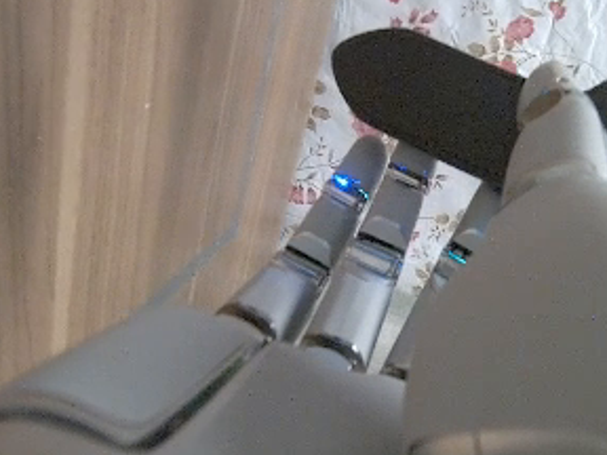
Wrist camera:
Pixel (x=70, y=68) vs pixel (x=138, y=255), which is nearer the lens? Answer in JSON. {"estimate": "pixel (x=70, y=68)"}
Pixel (x=403, y=97) vs pixel (x=296, y=169), which is nearer the lens? Answer in JSON. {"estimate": "pixel (x=403, y=97)"}
Pixel (x=289, y=180) vs pixel (x=7, y=340), which is nearer the lens? Answer in JSON. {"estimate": "pixel (x=7, y=340)"}
Give me the depth of pixel (x=433, y=150). Use m. Answer in JSON. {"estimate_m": 0.140}
How far off is pixel (x=403, y=97) from pixel (x=433, y=150) in m? Answer in JSON. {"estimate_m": 0.018}
How far apart are pixel (x=289, y=180) and pixel (x=70, y=68) in real space, point to point in m? Answer in JSON. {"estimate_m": 0.519}
